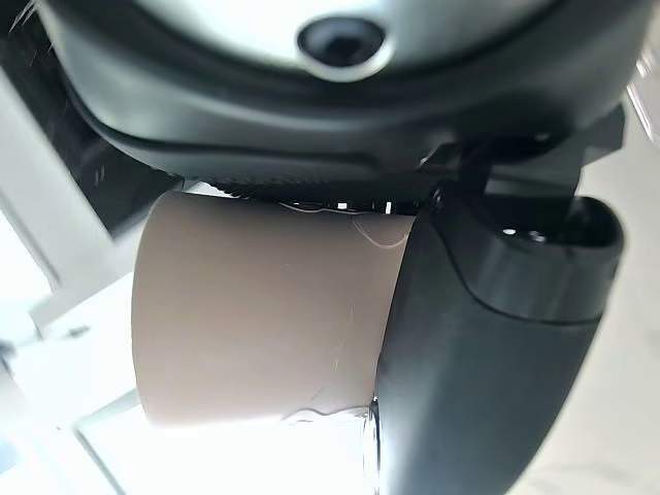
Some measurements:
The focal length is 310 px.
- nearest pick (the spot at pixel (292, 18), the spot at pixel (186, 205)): the spot at pixel (292, 18)
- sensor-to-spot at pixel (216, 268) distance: 8.0 cm
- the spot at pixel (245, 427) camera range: 8.6 cm
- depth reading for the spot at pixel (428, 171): 6.7 cm
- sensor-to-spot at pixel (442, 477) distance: 7.3 cm
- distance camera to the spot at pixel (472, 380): 6.3 cm
